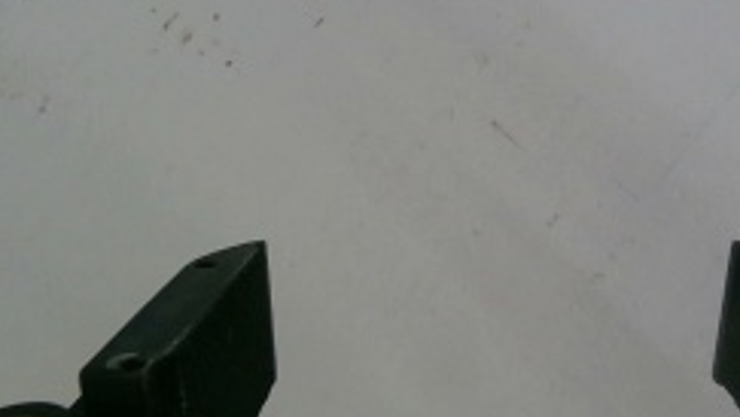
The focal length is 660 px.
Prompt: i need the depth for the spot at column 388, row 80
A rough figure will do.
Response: I'd say 27 cm.

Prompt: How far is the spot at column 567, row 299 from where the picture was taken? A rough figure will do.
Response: Estimated at 24 cm.

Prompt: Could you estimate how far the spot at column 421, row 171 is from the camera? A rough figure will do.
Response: Maybe 26 cm.

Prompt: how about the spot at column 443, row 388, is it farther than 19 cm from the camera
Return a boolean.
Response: true

